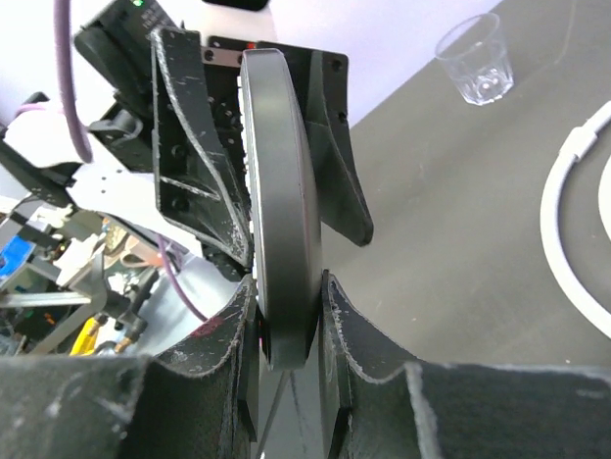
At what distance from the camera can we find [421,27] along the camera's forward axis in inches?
27.60

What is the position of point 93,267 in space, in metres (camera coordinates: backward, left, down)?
(-0.813, 0.454, 0.081)

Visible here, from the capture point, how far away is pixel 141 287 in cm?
84.2

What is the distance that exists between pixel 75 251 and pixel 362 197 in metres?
1.374

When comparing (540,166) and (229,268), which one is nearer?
(540,166)

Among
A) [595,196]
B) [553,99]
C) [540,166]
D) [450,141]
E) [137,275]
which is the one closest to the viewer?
[595,196]

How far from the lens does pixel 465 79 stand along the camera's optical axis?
51.8cm

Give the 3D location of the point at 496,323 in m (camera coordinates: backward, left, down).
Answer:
(-0.349, -0.175, 0.086)

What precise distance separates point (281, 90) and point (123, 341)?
2.613 feet

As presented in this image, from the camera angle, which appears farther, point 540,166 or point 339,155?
point 540,166

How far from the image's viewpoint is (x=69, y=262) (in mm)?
1306

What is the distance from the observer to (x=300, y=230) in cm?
9.8

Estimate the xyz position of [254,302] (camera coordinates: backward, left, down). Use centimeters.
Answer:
(-11.4, 1.5, 2.2)

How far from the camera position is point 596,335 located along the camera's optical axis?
0.295 m

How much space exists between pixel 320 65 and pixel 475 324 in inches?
10.92

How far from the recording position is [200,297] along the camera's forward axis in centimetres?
72.7

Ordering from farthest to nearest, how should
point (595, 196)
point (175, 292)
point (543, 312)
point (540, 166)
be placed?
point (175, 292) > point (540, 166) > point (595, 196) > point (543, 312)

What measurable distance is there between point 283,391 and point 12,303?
9.695 feet

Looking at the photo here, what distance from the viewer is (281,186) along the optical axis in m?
0.097

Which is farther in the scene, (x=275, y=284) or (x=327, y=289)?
(x=327, y=289)

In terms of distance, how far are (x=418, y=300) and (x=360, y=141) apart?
35.9cm

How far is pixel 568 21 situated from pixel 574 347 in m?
0.464

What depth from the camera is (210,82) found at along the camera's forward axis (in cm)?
21.5
